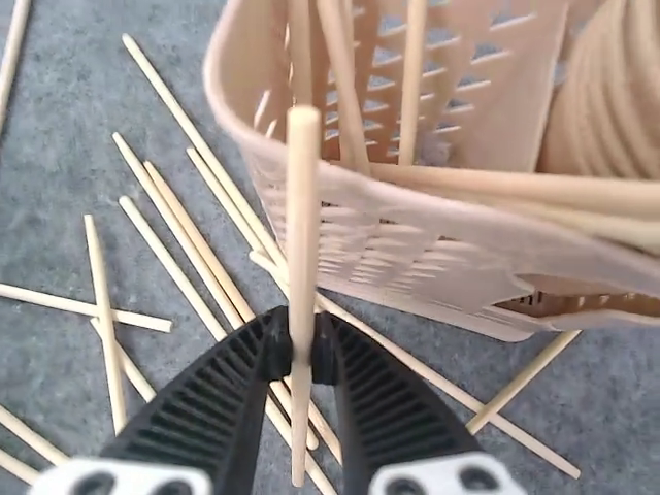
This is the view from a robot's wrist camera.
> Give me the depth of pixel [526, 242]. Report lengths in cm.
Around 9.8 cm.
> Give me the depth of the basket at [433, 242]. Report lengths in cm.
Around 12.2 cm.
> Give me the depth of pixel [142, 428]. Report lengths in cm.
Around 8.5 cm.
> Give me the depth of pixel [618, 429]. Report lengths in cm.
Around 23.5 cm.
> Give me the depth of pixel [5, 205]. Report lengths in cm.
Around 24.3 cm.
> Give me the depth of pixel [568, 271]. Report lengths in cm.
Around 11.1 cm.
